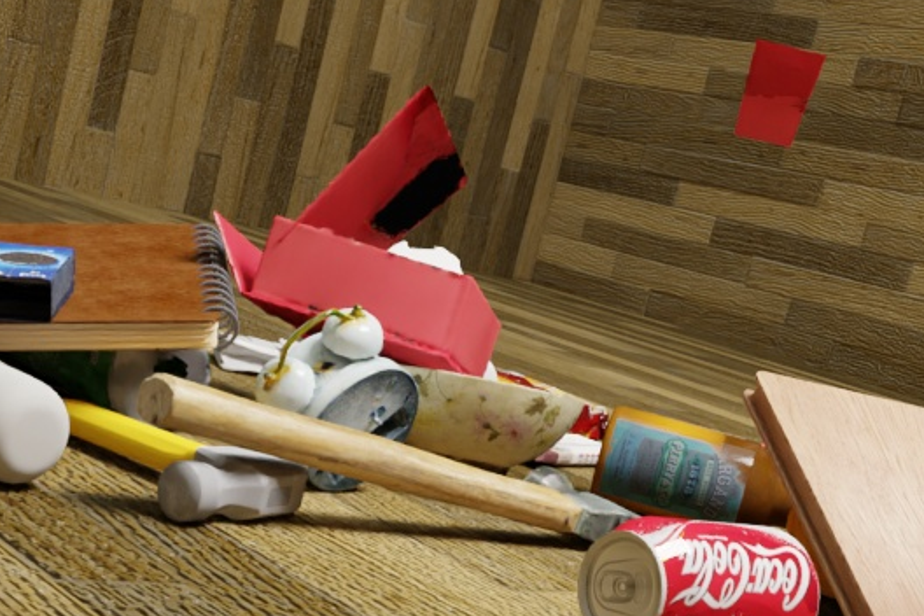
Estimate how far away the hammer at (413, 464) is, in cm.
84.3
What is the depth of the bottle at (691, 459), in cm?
106.4
